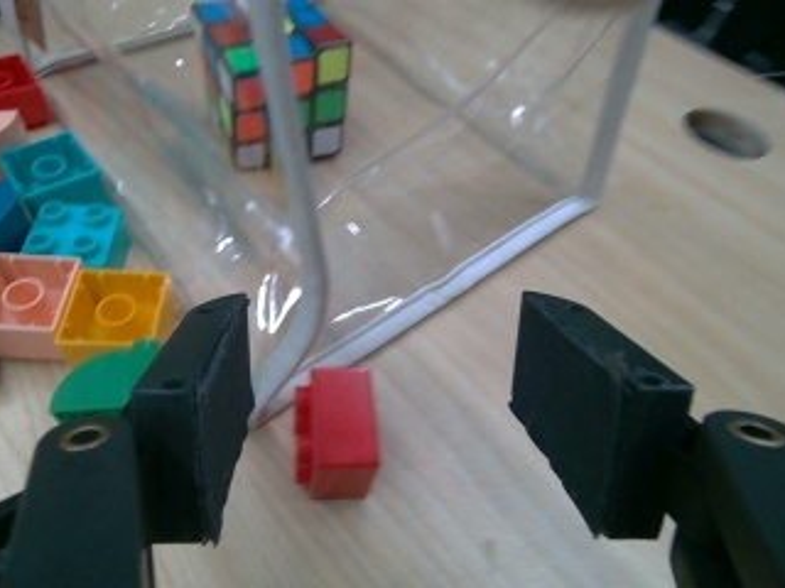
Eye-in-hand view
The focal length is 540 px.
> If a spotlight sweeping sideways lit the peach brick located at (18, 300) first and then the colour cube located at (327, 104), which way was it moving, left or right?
Right.
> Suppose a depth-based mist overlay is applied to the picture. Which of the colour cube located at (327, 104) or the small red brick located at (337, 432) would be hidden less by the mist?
The small red brick.
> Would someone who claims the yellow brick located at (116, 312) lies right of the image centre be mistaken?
Yes.
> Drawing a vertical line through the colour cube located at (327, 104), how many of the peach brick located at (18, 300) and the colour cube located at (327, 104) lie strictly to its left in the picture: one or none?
One.
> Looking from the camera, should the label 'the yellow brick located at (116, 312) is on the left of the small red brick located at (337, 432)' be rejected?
No.
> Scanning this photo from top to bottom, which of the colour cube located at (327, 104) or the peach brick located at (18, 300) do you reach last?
The peach brick.
